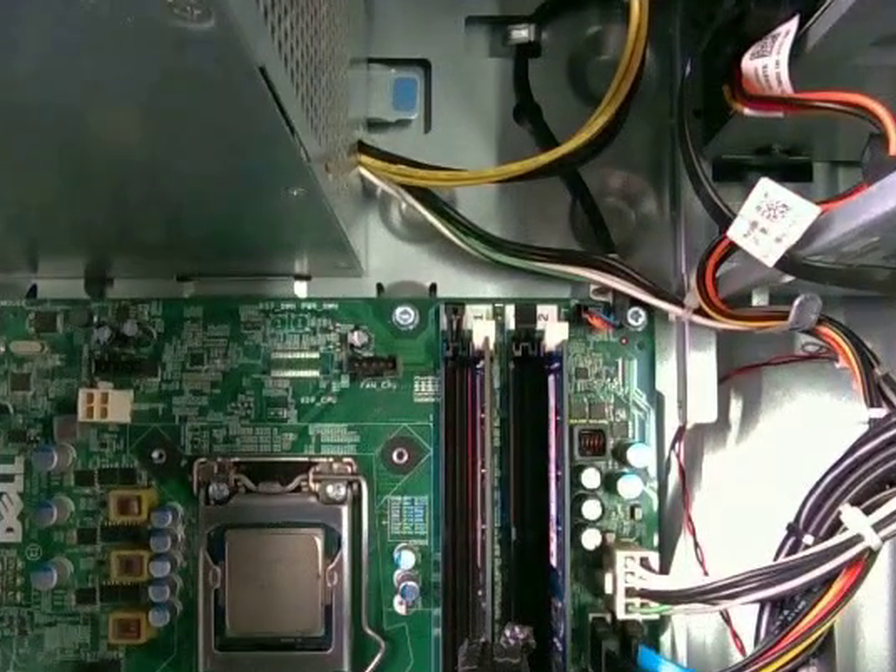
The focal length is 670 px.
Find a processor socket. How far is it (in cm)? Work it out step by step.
Location: (274, 577)
Edge pixels: (275, 527), (275, 637)
Apparent span = 637 - 527 = 110 px
True span ≈ 3.3 cm
Depth = focal length · true span / apparent span = 670 · 3.3 / 110 = 20.1 cm
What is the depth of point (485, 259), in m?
0.218
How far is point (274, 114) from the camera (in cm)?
10.8
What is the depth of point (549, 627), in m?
0.195
